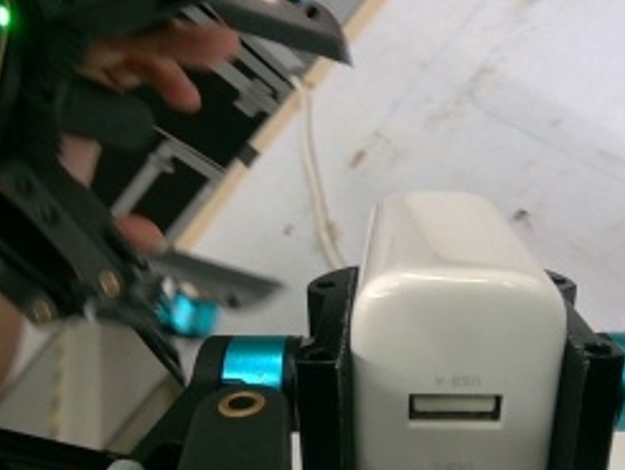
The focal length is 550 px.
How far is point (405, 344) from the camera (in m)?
0.08
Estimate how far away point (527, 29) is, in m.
0.35
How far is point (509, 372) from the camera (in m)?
0.08
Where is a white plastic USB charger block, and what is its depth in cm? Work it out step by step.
Pixel: (458, 308)
Edges: (354, 378), (557, 378)
Apparent span = 557 − 354 = 203 px
Actual span ≈ 3.0 cm
Depth = focal length × actual span / apparent span = 550 × 3.0 / 203 = 8.1 cm
